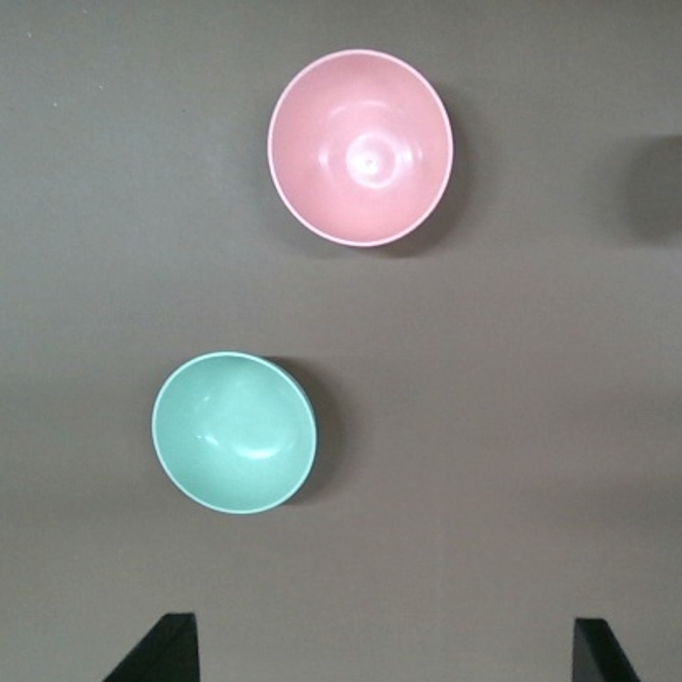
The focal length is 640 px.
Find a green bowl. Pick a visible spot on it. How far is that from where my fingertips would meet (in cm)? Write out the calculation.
Where the fingertips would meet: pixel (391, 631), depth ≈ 16.4 cm
Green bowl: pixel (233, 421), depth ≈ 55.5 cm
Forward = object depth − fingertip depth = 55.5 − 16.4 = 39.1 cm
Right of the fingertips ≈ -16.3 cm
Down from the fingertips ≈ -4.0 cm
Total distance = √(forward² + right² + down²) = √(39.1² + (-16.3)² + (-4.0)²) = 42.5 cm
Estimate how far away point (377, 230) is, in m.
0.493
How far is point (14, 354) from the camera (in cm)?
56.7
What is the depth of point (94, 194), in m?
0.533
